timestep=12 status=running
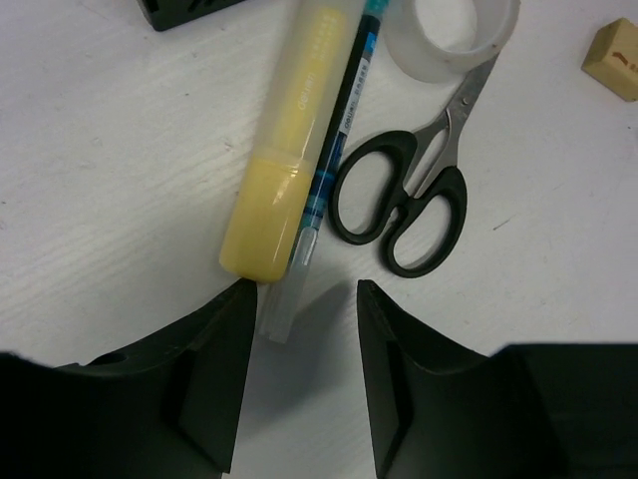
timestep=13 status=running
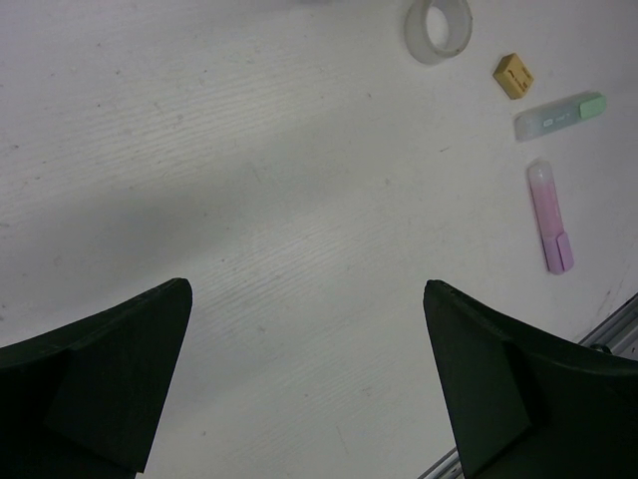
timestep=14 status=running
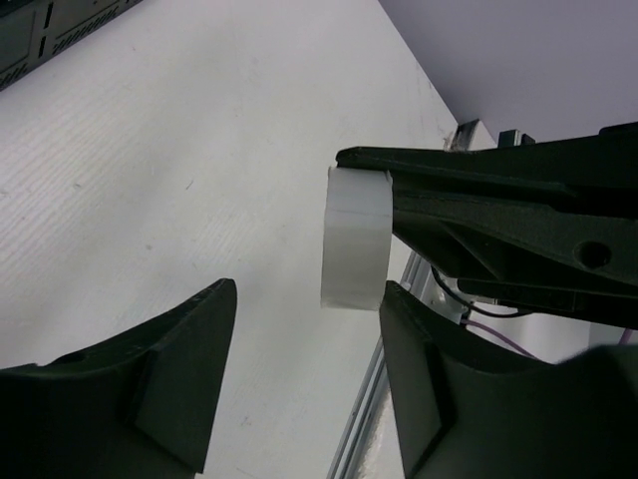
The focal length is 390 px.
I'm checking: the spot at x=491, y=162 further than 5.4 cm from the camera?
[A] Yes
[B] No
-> [A] Yes
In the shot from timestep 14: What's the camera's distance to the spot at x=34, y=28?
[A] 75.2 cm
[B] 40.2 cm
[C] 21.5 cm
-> [C] 21.5 cm
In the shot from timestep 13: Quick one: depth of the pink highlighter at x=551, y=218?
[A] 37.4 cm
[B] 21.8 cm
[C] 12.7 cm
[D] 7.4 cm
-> [A] 37.4 cm
